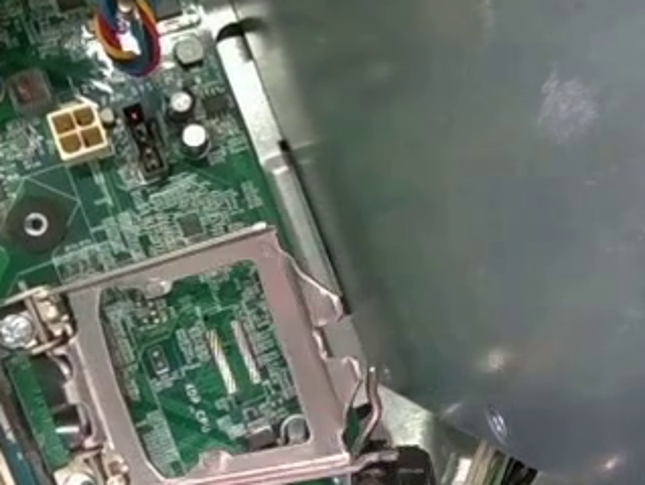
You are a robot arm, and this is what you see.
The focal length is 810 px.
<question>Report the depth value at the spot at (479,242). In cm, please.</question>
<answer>Roughly 10.3 cm from the viewpoint.</answer>
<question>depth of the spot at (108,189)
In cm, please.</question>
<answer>Maybe 17.6 cm.</answer>
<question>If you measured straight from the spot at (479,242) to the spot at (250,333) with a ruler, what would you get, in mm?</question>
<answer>Approximately 89 mm.</answer>
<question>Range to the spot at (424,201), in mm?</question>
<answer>It's roughly 117 mm from the lens.</answer>
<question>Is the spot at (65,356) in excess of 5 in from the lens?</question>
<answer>yes</answer>
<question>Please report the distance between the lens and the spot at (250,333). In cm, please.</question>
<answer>18.1 cm, roughly.</answer>
